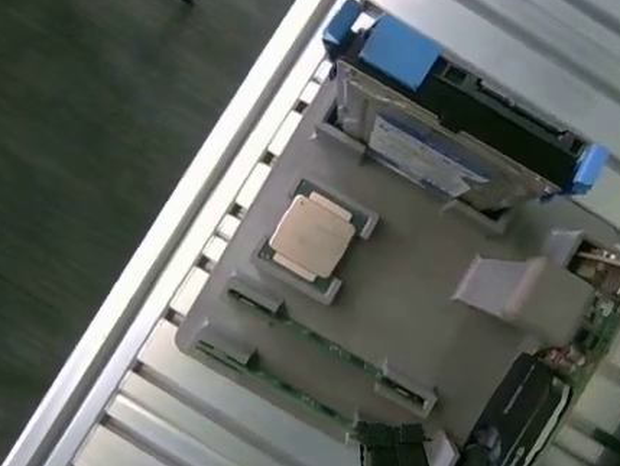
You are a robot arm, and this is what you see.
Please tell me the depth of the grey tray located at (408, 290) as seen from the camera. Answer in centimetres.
36.0 centimetres
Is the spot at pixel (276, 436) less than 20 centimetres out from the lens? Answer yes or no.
no
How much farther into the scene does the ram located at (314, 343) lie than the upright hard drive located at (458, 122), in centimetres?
14.5 centimetres
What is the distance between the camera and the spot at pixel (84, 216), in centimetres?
123.7 centimetres
